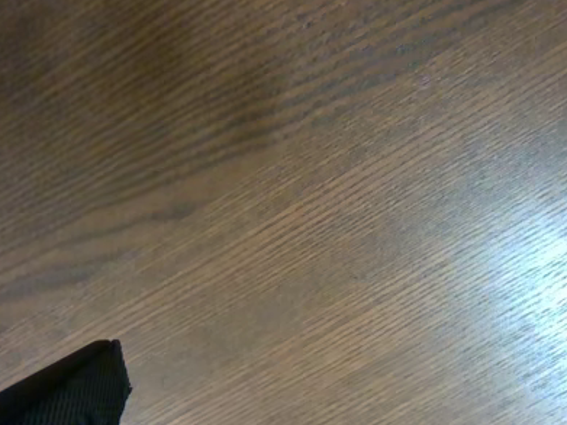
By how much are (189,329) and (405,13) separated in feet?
0.512

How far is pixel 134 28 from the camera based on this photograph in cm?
18.1

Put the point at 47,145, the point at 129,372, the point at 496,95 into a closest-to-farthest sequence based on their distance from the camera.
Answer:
1. the point at 496,95
2. the point at 47,145
3. the point at 129,372

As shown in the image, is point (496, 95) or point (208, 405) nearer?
point (496, 95)

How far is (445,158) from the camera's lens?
0.598 feet

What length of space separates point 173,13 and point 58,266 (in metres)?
0.112

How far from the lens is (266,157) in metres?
0.189

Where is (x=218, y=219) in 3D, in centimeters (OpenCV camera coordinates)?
(-2.5, 0.3, 19.6)

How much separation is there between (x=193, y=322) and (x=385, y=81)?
128 millimetres

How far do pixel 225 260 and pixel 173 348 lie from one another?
0.047m

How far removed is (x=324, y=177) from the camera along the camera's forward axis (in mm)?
188

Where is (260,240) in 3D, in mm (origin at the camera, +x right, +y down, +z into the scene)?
(-9, 11, 197)

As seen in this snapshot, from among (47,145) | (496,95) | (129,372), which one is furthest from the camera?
(129,372)

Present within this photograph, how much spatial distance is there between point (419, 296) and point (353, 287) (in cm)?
2.9

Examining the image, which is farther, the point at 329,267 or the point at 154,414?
the point at 154,414

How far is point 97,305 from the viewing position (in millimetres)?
210

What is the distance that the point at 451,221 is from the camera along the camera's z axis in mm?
188

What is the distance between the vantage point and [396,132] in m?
0.182

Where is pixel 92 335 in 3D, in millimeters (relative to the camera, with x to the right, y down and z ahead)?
(-80, 52, 213)

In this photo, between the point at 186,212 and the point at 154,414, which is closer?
the point at 186,212

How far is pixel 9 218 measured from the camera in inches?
8.00

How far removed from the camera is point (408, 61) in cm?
17.5

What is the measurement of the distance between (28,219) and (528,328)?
0.704 ft
